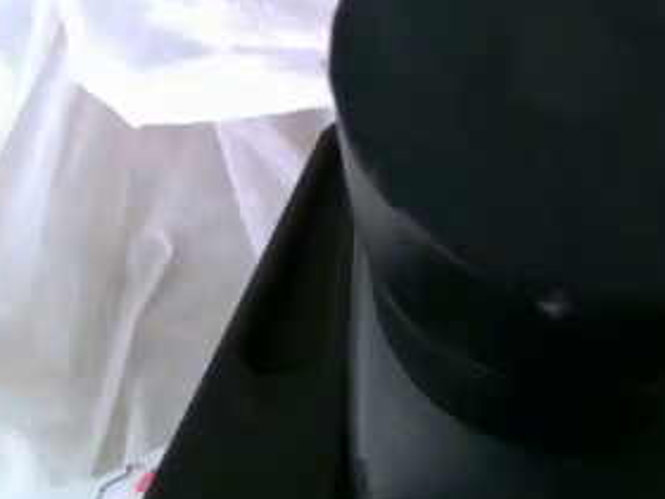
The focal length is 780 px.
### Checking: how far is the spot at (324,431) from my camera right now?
Around 3.0 in.

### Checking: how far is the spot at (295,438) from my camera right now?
Around 3.0 in.

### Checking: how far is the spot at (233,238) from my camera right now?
Around 14.0 in.

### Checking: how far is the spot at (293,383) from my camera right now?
Around 3.2 in.

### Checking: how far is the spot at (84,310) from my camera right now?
Around 15.5 in.

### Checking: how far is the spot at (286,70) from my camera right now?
Around 10.0 in.

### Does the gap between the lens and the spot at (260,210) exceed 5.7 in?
Yes.

